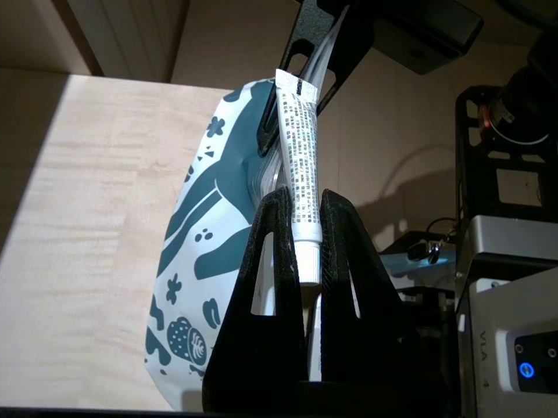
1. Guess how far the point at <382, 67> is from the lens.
Roughly 1360mm
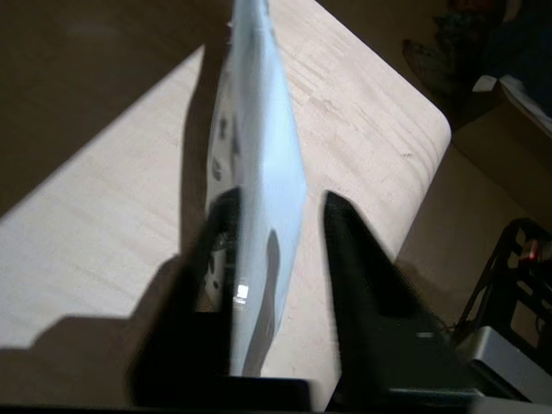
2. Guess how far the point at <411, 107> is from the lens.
Roughly 325mm
